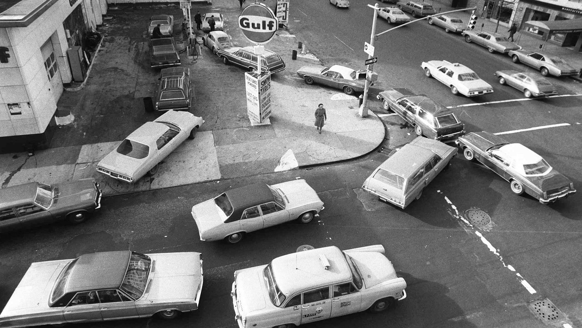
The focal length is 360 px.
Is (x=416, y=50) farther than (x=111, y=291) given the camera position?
Yes

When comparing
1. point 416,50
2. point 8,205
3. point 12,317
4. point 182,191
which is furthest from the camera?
point 416,50

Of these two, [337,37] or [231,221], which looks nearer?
[231,221]

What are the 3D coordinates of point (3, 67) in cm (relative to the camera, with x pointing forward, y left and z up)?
(1371, 1082, 362)

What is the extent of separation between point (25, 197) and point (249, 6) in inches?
465

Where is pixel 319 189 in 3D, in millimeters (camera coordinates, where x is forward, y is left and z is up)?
(14047, -1112, -977)

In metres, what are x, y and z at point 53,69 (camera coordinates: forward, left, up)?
(18.52, 12.06, 4.81)

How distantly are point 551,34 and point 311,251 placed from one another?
27.6 m

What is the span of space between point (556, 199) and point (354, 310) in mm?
9212

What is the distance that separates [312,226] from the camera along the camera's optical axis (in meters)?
12.3

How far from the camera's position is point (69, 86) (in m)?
20.1

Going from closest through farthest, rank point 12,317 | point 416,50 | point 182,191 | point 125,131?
point 12,317, point 182,191, point 125,131, point 416,50

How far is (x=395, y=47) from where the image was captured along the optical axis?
2778 centimetres

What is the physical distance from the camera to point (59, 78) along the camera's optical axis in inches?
762

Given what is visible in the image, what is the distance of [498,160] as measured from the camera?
47.6 feet

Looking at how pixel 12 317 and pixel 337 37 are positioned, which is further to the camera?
pixel 337 37

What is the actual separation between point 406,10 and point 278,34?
15.4 m

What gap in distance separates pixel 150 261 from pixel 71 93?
1434cm

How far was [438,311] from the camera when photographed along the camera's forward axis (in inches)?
383

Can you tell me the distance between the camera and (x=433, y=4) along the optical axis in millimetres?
40688

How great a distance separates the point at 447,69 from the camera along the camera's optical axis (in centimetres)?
2177

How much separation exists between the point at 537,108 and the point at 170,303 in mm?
20976

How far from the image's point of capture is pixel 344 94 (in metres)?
21.0
